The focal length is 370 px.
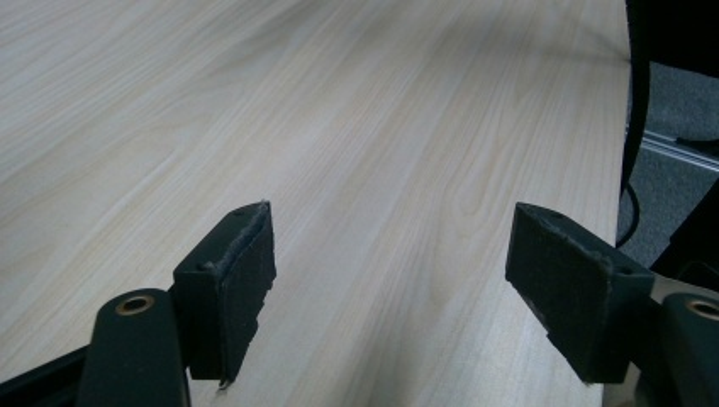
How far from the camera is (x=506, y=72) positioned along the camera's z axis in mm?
256

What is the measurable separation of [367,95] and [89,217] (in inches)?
6.57

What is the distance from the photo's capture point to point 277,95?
232mm

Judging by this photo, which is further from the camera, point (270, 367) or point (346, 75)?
point (346, 75)

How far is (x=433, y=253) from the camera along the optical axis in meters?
0.172

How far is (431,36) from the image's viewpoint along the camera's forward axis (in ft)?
0.912

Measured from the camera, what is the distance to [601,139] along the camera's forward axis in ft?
0.722

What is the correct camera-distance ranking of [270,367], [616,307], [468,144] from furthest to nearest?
1. [468,144]
2. [270,367]
3. [616,307]

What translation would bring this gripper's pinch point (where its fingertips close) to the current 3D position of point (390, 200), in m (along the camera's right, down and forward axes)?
(0.006, -0.007, 0.076)

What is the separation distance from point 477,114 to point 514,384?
0.154 metres

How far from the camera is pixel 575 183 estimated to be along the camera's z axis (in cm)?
19.9

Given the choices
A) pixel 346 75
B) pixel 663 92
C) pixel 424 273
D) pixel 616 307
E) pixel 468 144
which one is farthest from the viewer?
pixel 663 92

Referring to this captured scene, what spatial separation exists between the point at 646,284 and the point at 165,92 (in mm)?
254

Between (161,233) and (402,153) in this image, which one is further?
(402,153)

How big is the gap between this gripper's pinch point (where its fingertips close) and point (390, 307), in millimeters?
58

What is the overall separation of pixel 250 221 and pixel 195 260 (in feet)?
0.059

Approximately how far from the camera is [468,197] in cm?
19.1

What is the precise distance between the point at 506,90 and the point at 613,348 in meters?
0.208

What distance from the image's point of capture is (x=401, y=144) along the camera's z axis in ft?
0.694

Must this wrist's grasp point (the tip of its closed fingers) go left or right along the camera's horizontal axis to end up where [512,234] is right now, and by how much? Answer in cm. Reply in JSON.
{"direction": "right", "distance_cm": 3.1}

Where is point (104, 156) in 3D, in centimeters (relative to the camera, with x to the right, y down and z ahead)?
(-13.8, -2.5, 19.9)

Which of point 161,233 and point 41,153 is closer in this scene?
point 161,233

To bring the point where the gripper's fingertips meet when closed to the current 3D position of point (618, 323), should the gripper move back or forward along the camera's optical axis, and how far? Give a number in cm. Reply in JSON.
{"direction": "back", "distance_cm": 4.4}

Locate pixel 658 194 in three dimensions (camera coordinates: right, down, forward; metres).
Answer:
(0.823, -0.023, 0.994)

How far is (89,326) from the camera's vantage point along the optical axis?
147 millimetres

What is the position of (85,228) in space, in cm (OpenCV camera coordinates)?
(-13.0, 1.2, 17.3)

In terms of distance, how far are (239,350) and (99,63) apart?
0.261 meters
